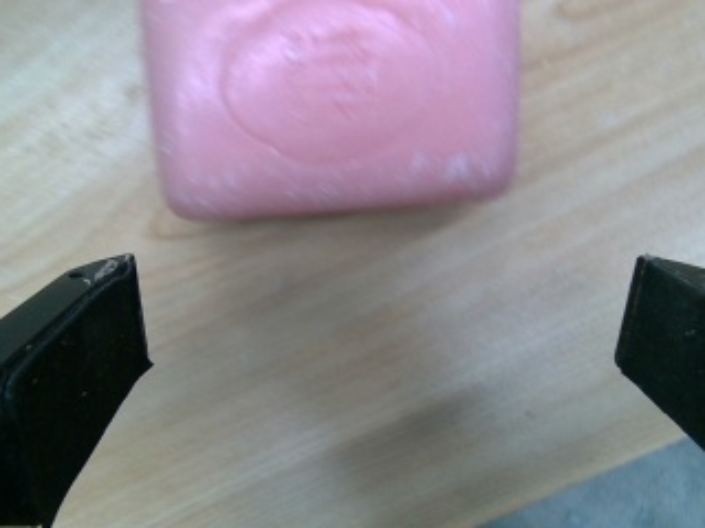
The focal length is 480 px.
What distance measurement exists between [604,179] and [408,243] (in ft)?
0.179

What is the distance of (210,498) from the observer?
14.9cm

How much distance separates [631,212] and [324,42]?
94 millimetres

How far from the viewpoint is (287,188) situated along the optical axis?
0.326 ft

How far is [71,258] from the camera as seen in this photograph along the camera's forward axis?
0.129 meters

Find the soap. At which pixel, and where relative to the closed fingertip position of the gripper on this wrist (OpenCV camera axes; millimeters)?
(331, 104), offset (-9, -39, -17)

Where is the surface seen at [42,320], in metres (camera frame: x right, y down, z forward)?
(-0.043, 0.008, 0.064)

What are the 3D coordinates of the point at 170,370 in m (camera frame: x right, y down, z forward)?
(-0.054, 0.032, 0.138)

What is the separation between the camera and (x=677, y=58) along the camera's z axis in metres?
0.124

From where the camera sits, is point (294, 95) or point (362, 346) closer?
point (294, 95)

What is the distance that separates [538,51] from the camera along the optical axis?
12.3 centimetres

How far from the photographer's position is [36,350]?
5.9 centimetres

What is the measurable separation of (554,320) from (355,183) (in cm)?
7.6

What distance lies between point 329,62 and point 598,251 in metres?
0.090

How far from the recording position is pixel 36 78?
0.118 meters

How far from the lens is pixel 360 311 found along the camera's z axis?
0.136 meters

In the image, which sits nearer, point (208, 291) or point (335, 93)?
point (335, 93)

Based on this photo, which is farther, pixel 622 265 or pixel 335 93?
pixel 622 265
